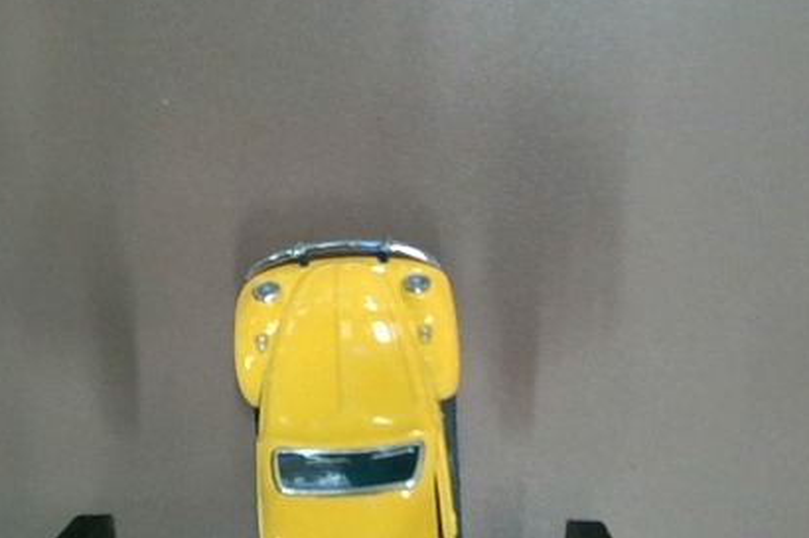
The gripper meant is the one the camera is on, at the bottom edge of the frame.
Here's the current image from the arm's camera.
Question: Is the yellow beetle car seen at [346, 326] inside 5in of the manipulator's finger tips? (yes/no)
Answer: Yes.

